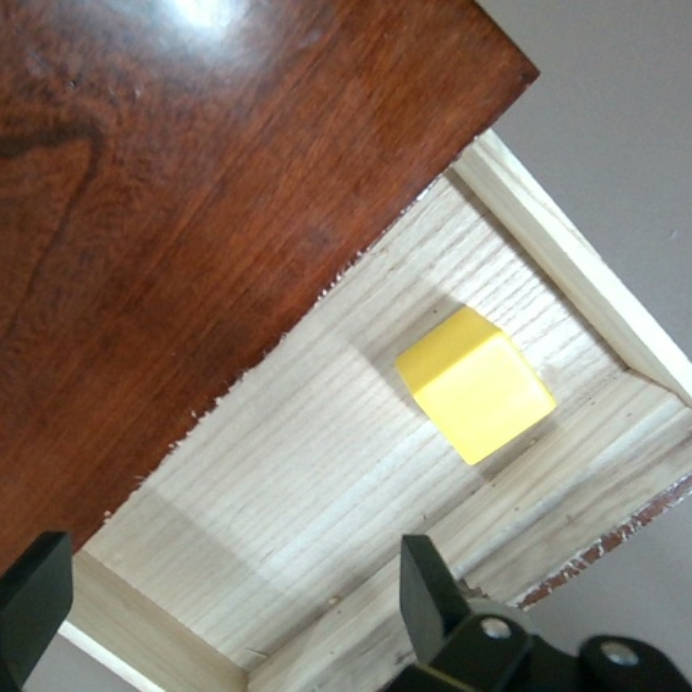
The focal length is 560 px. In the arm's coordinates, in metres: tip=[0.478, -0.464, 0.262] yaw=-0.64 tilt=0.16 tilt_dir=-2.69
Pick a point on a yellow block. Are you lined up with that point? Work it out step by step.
Yellow block: pixel (466, 374)
Spot straight below the gripper: (272, 401)
Error right in the picture: about 0.091 m
Error up in the picture: about 0.030 m
Picture right, in the arm's axes = (cos(yaw), sin(yaw)) = (cos(-0.64), sin(-0.64)) = (0.802, -0.597)
Picture up, in the arm's axes = (-sin(yaw), cos(yaw)) = (0.597, 0.802)
Move = error right * picture right + error up * picture up = 0.091 * (0.802, -0.597) + 0.030 * (0.597, 0.802) = (0.091, -0.030) m
New position = tip + move = (0.478, -0.464) + (0.091, -0.030) = (0.569, -0.494) m
Distance to move = sqrt(0.091^2 + (-0.030)^2) = 0.096 m
Lined up (within 0.02 m)? 0.096 >= 0.02, so no
